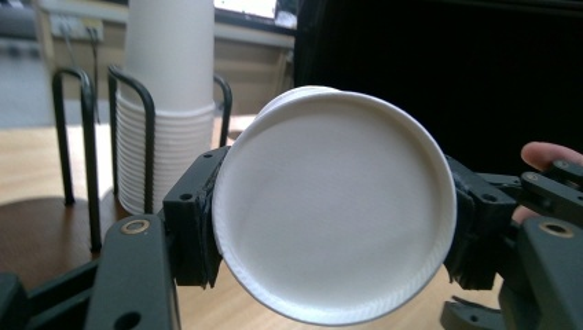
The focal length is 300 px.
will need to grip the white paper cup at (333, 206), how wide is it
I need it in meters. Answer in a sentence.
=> It measures about 0.061 meters.
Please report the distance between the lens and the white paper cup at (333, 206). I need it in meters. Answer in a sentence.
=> The white paper cup at (333, 206) sits about 0.079 meters away.
